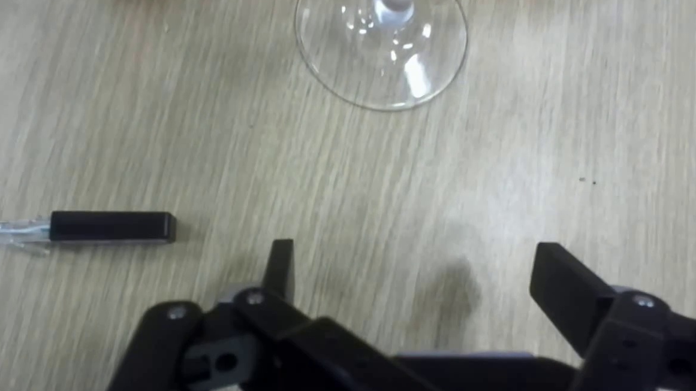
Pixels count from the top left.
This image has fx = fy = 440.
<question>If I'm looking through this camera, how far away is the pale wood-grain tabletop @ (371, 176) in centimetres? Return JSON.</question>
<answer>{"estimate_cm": 17.5}</answer>
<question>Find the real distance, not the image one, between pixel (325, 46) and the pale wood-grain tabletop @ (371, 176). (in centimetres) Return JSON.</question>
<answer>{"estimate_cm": 6.0}</answer>
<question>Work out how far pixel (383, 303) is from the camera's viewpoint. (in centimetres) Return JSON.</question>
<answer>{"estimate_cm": 16.3}</answer>
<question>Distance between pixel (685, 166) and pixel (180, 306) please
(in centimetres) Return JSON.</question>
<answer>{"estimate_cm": 20.8}</answer>
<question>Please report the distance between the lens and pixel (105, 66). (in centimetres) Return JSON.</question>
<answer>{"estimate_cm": 17.1}</answer>
